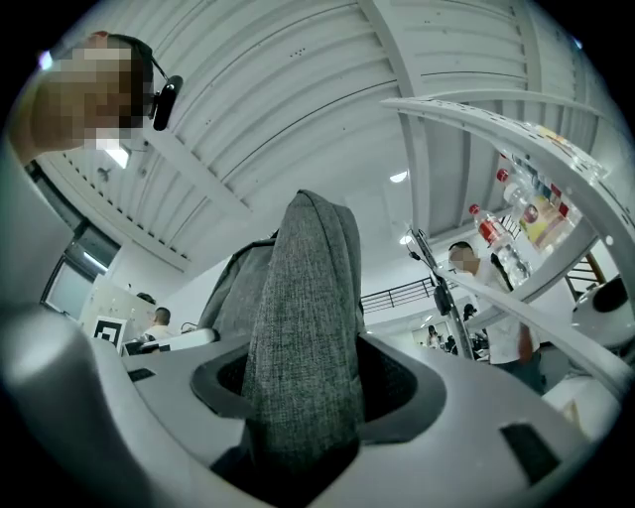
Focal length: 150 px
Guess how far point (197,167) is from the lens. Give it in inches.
44.9 inches.
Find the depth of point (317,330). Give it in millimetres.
75 millimetres.
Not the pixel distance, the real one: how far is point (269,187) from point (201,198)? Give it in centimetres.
83.7 centimetres.
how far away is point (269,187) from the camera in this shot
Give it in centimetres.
147.2 centimetres.
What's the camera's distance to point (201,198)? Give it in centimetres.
143.1 centimetres.
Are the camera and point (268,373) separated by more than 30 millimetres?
Yes.
